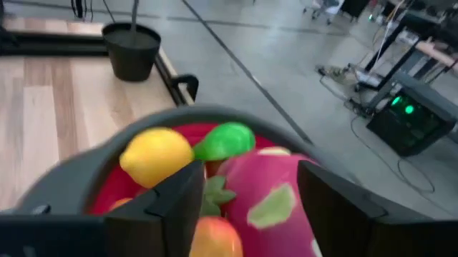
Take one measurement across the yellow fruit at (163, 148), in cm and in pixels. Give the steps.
True span ≈ 4.4 cm
Opposite edges: (128, 173), (182, 135)
Span in pixels = √((182 - 128)² + (173 - 135)²) = 66 px
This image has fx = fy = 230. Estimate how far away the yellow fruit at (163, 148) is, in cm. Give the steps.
Depth = focal length × true span / span in pixels = 230 × 4.4 / 66 = 15.3 cm
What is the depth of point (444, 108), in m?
2.03
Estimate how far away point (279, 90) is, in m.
2.46
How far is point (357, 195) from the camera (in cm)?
6.8
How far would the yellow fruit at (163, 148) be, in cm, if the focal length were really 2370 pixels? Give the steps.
Depth = focal length × true span / span in pixels = 2370 × 4.4 / 66 = 158.0 cm
